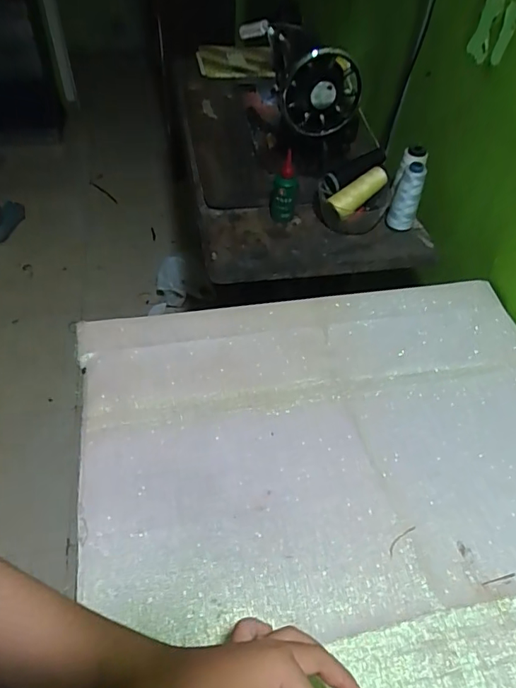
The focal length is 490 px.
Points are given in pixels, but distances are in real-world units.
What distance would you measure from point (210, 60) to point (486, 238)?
2.508 feet

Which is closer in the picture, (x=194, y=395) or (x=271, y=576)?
(x=271, y=576)

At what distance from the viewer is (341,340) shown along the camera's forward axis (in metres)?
0.660

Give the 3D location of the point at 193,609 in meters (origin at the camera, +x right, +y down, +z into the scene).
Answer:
(-0.060, 0.244, 0.451)

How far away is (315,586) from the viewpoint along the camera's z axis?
0.467 meters

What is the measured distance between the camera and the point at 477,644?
1.442 feet

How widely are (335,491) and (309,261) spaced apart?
1.258 feet

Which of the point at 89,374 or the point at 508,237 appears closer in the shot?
the point at 89,374

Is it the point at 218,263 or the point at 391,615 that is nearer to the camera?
the point at 391,615

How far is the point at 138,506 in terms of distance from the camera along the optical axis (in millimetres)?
511

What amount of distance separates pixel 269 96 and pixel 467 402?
74.8 cm

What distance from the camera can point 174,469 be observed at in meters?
0.544

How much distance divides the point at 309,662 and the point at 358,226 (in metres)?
0.637

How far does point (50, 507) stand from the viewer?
4.027ft

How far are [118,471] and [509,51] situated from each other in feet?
2.363

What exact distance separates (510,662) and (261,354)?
405 mm

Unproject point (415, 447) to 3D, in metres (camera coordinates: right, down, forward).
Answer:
(0.184, 0.120, 0.569)

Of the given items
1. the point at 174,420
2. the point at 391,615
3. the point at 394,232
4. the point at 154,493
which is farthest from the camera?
the point at 394,232

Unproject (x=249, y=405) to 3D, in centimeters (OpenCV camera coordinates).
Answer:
(-1.1, 7.5, 60.1)

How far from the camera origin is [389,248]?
80.0 cm

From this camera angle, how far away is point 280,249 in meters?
0.792

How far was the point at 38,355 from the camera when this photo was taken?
1554mm

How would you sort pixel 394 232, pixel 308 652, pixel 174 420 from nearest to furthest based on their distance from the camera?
pixel 308 652
pixel 174 420
pixel 394 232
